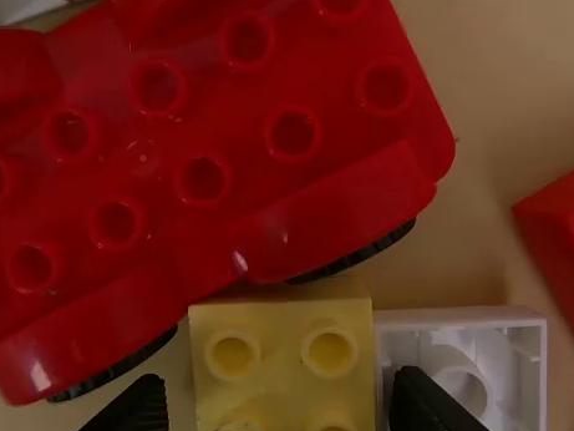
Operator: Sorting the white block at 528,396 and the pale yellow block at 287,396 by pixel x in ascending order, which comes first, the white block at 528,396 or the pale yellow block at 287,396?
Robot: the pale yellow block
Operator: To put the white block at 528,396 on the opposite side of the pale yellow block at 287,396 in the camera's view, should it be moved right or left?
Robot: left
